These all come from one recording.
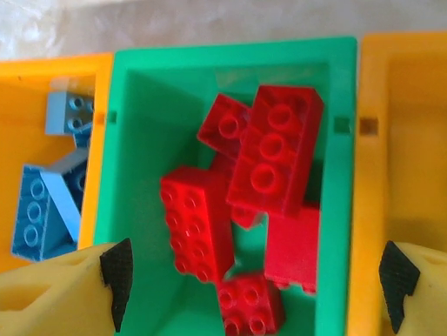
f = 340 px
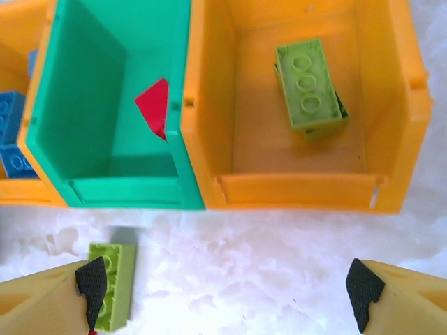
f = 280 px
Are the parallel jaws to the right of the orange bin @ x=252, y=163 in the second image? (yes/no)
No

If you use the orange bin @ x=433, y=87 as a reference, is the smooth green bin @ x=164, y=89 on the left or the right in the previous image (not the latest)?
Left

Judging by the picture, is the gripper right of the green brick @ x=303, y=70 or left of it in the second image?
Left

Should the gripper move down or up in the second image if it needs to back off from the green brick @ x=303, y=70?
Down

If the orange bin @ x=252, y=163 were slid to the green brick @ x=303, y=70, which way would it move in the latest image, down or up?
Up

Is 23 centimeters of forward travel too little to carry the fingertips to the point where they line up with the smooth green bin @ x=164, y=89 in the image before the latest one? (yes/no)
No

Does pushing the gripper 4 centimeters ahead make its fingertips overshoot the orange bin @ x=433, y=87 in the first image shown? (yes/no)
No

